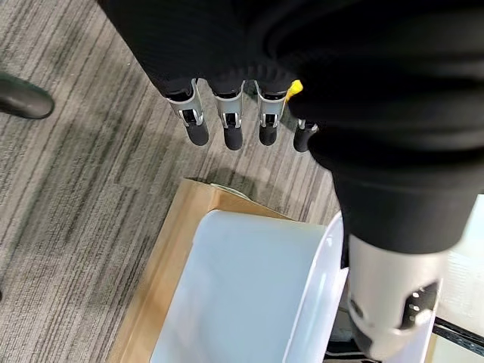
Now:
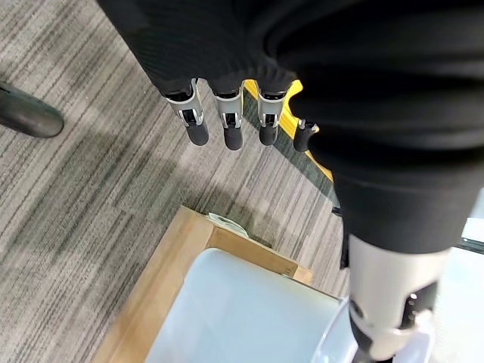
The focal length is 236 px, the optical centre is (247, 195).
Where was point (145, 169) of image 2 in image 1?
[141, 143]
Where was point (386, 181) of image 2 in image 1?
on the gripper
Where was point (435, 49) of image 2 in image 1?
on the gripper
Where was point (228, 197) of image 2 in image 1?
[227, 168]
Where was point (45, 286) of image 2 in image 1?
[63, 263]
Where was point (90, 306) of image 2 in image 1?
[109, 280]
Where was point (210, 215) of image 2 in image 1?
[212, 184]
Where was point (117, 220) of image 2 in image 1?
[122, 196]
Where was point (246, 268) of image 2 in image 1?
[249, 218]
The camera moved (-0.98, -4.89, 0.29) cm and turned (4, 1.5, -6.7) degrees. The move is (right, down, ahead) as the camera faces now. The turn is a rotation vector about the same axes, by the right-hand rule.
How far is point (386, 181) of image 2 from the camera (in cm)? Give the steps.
Same point in image 1: it moves with the camera, so can't triangulate
Depth by eye: about 5.3 cm
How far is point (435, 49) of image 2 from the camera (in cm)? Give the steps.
Same point in image 1: it moves with the camera, so can't triangulate
Depth by eye: about 3.9 cm
